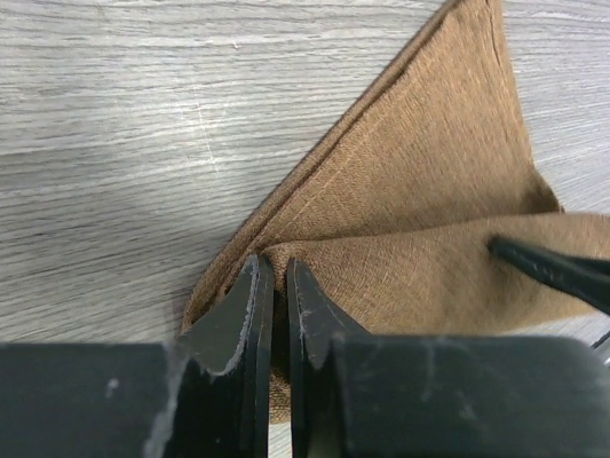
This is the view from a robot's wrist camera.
Is the camera more than 10 cm away from the spot at [543, 28]?
A. Yes
B. No
A
i need the depth for the spot at [286, 119]
A. 75.8 cm
B. 26.3 cm
C. 44.6 cm
D. 15.5 cm
D
From where this photo was taken, how far away is the spot at [521, 125]?
A. 2.6 cm
B. 11.7 cm
C. 24.7 cm
D. 5.5 cm
C
Estimate the extra distance from the camera to the spot at [413, 285] compared with the spot at [21, 108].
A. 6.6 cm
B. 12.1 cm
A
Report the depth value at the spot at [263, 6].
A. 6.4 cm
B. 13.8 cm
B
What's the depth of the spot at [88, 218] in this frame?
A. 5.7 cm
B. 12.2 cm
C. 8.4 cm
B
Estimate the distance that separates the spot at [521, 125] and the spot at [263, 6].
A. 34.8 cm
B. 17.1 cm
B
